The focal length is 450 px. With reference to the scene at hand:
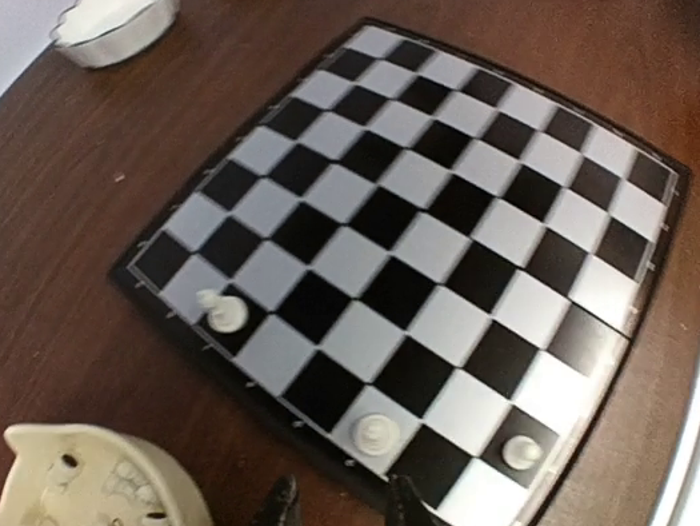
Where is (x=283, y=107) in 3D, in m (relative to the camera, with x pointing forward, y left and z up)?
(0.295, 0.046, 0.107)

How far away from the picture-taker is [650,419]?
0.199 metres

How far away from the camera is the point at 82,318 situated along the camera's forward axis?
261 mm

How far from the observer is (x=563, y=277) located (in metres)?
0.223

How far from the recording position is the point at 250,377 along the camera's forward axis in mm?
219

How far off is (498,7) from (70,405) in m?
0.464

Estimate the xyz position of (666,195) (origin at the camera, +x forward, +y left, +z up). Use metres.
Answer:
(0.237, -0.203, 0.043)

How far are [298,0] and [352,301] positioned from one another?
1.034ft

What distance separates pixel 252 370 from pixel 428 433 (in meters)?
0.093

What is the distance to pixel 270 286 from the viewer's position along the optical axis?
0.784 ft

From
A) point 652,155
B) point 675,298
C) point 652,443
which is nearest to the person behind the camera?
point 652,443

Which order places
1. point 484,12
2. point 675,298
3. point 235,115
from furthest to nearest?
point 484,12
point 235,115
point 675,298

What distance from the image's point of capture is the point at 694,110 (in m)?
0.283

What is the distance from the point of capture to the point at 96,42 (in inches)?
13.13

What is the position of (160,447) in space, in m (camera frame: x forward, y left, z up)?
(0.222, 0.106, -0.104)

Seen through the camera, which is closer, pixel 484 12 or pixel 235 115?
pixel 235 115

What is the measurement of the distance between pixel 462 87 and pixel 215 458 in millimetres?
279

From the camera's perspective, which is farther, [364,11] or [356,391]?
[364,11]

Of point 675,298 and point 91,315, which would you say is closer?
point 675,298

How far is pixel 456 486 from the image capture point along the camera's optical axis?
7.35 inches

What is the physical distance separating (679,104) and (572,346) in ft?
0.810

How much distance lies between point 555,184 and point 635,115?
0.404 ft

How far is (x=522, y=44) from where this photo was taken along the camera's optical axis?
0.325 m
